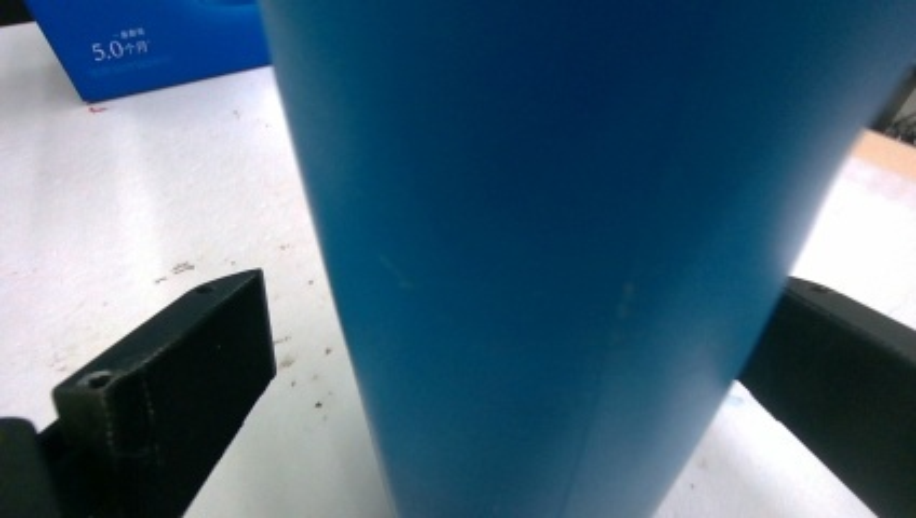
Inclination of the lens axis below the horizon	44°
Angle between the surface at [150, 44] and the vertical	1°
